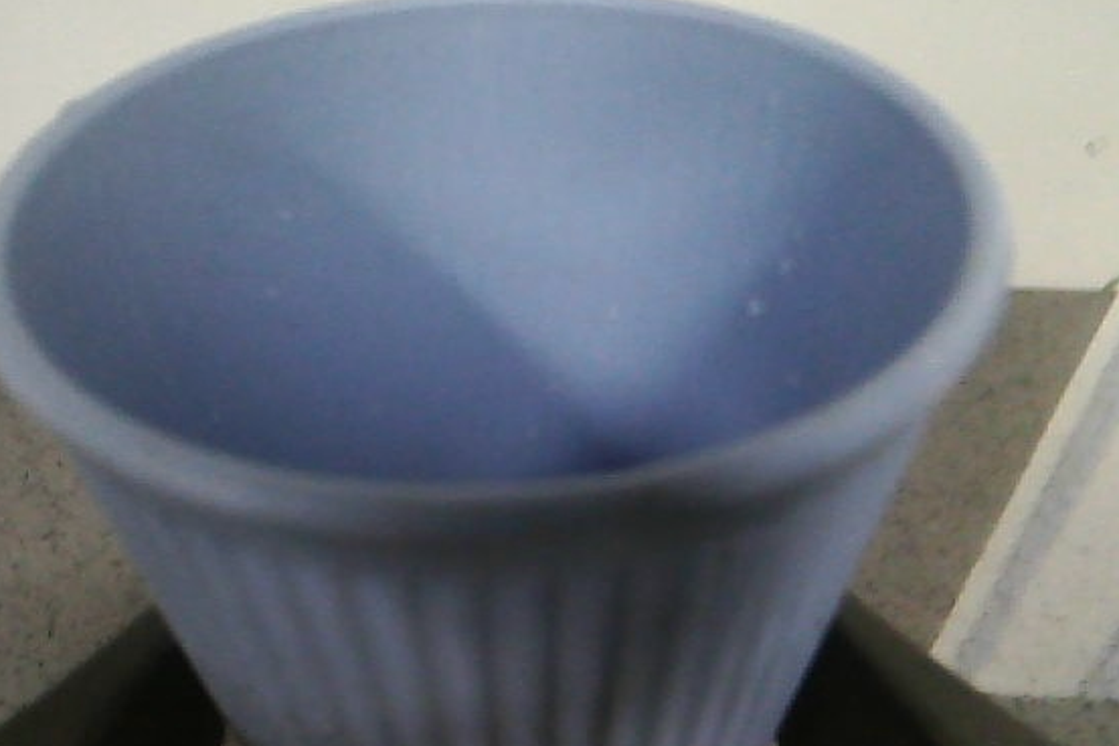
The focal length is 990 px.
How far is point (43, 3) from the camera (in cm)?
35.9
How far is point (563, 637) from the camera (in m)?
0.059
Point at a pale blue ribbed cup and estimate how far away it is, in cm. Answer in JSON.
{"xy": [490, 348], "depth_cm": 12.7}
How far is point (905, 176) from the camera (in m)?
0.082
